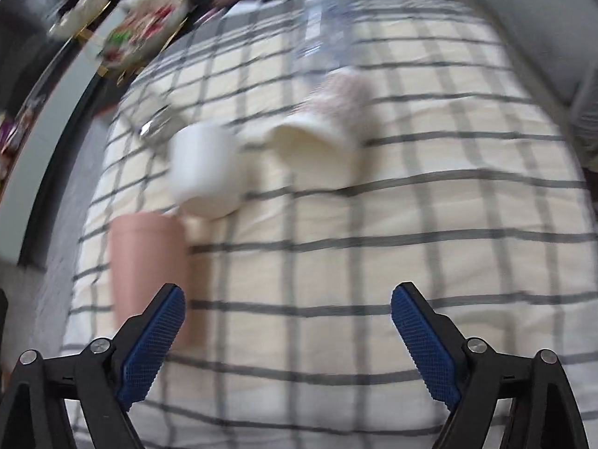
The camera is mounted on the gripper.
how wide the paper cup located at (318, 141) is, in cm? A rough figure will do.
9 centimetres
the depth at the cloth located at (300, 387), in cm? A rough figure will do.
18 centimetres
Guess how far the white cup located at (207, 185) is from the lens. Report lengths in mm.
220 millimetres
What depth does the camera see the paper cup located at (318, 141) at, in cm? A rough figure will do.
20 centimetres
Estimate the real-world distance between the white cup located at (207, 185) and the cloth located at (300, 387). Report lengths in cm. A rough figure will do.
17 centimetres
